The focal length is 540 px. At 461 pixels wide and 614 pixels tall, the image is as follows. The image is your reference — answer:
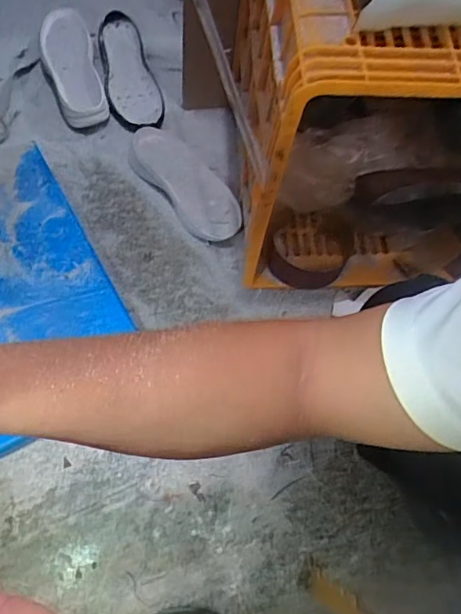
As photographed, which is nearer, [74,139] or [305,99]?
[305,99]

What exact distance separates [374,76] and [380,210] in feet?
1.464

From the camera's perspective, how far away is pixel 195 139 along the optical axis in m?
1.068

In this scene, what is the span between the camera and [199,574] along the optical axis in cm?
76.9

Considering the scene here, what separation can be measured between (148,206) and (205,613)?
671mm

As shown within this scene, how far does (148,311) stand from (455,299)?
65.4cm

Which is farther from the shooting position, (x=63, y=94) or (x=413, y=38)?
(x=63, y=94)

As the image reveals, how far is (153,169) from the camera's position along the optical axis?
3.256ft

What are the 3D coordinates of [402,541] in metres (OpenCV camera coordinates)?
(0.249, 0.341, 0.798)

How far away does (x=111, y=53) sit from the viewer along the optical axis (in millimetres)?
1096

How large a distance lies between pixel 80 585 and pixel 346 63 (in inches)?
29.23

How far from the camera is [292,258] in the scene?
37.42 inches

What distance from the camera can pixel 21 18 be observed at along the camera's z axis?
120.1cm

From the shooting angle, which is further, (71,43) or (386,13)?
(71,43)

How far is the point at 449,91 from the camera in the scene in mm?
518

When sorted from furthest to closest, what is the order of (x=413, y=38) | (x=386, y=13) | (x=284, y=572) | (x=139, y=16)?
(x=139, y=16), (x=284, y=572), (x=413, y=38), (x=386, y=13)

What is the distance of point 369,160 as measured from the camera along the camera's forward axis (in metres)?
0.939

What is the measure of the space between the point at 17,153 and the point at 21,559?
2.316ft

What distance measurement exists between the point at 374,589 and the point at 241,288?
0.502 m

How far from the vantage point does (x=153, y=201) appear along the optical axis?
0.992 meters

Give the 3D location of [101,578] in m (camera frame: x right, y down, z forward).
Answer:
(-0.182, 0.383, 0.759)

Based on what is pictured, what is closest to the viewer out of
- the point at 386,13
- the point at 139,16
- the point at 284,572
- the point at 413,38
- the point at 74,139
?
the point at 386,13

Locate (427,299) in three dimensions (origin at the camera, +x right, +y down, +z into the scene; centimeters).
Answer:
(12.0, -0.5, 33.3)
